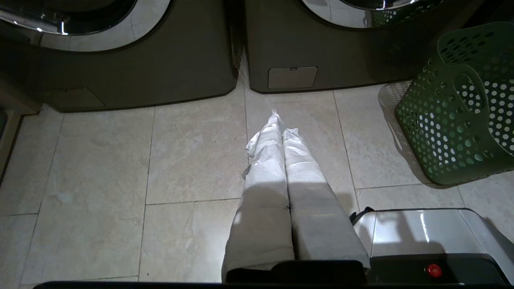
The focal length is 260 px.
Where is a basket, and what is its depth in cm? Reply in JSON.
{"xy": [453, 116], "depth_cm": 66.1}
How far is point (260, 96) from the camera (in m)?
1.00
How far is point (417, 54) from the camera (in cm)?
87.8
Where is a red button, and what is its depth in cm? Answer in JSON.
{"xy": [434, 271], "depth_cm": 52.1}
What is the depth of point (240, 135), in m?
0.94
